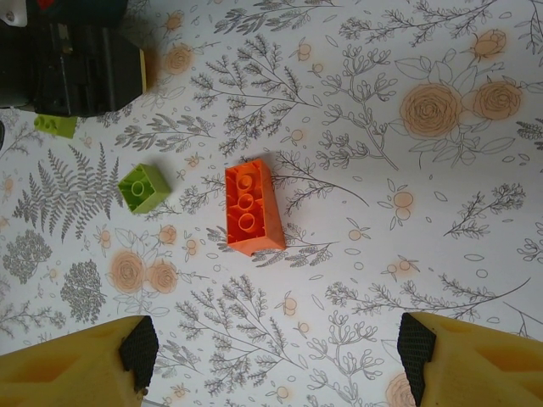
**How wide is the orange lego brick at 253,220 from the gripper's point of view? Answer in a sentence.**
The span of the orange lego brick at 253,220 from edge to edge is 38 mm.

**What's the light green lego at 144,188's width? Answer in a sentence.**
Side to side, the width of the light green lego at 144,188 is about 38 mm.

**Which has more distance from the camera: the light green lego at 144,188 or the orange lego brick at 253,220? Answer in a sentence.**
In terms of distance to the camera, between the orange lego brick at 253,220 and the light green lego at 144,188 the larger belongs to the light green lego.

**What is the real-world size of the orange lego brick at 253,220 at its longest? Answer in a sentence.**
The actual length of the orange lego brick at 253,220 is close to 68 mm.

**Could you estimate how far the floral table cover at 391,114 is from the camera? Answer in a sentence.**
From where the picture was taken, the floral table cover at 391,114 is about 240 mm away.

